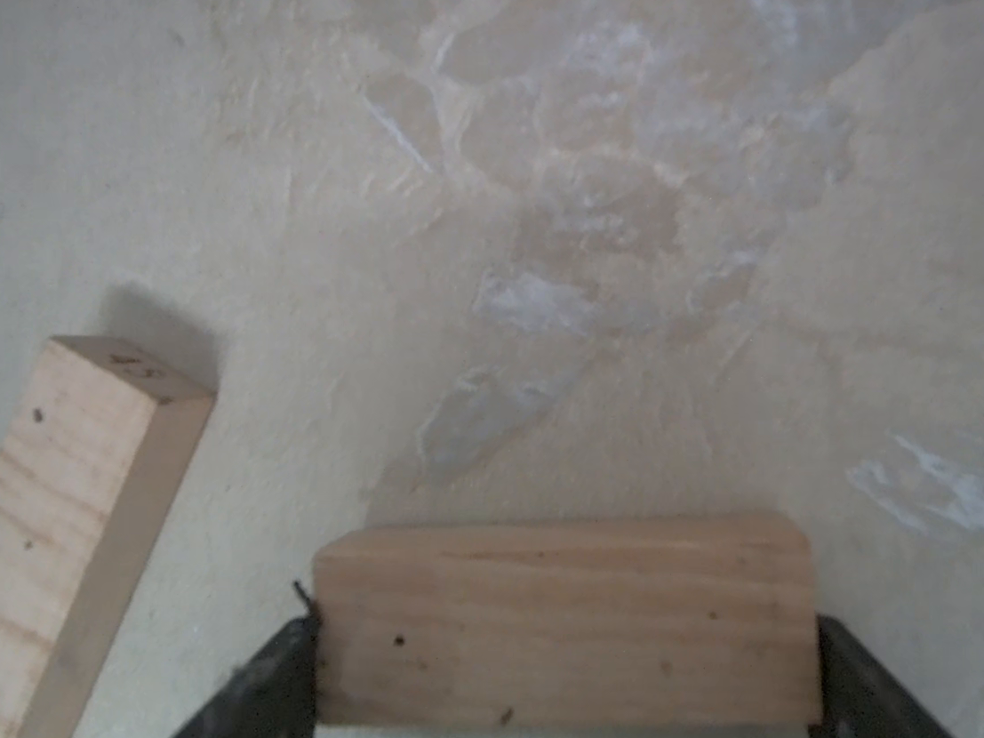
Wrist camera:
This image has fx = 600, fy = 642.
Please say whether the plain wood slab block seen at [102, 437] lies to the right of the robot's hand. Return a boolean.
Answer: False
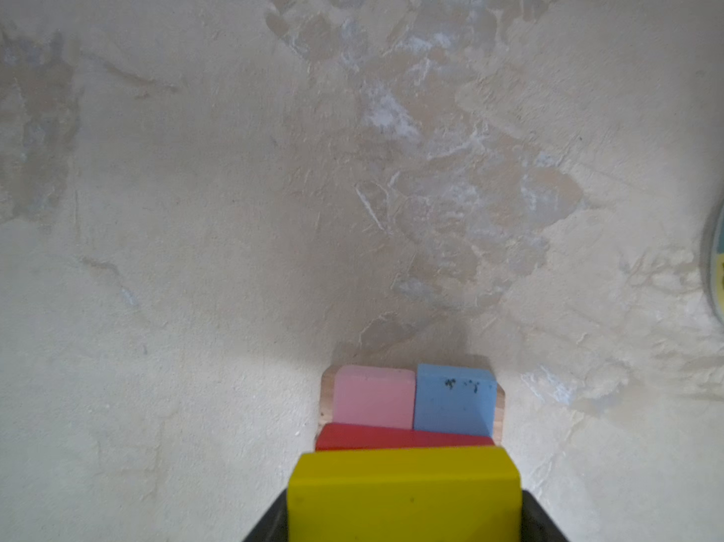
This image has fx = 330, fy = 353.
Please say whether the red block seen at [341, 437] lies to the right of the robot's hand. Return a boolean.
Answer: False
